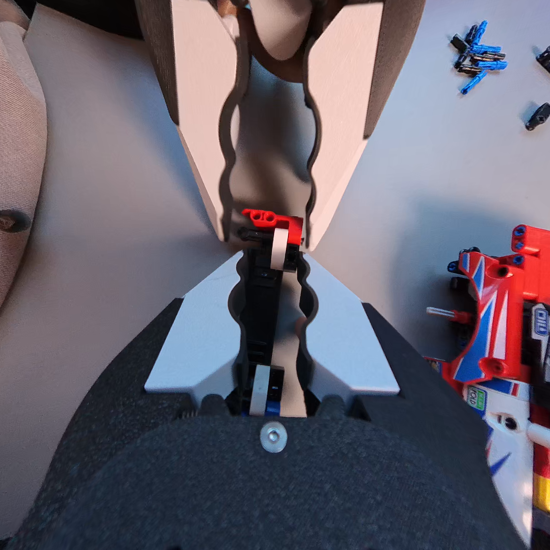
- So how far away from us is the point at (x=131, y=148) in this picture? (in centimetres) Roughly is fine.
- 16 cm
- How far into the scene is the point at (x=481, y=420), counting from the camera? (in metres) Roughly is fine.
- 0.11 m
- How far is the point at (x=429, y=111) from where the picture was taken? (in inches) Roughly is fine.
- 7 in
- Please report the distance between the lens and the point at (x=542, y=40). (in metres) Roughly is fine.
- 0.20 m
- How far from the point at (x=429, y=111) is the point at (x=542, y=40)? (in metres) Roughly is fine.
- 0.13 m
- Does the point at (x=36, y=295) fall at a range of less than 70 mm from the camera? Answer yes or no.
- no
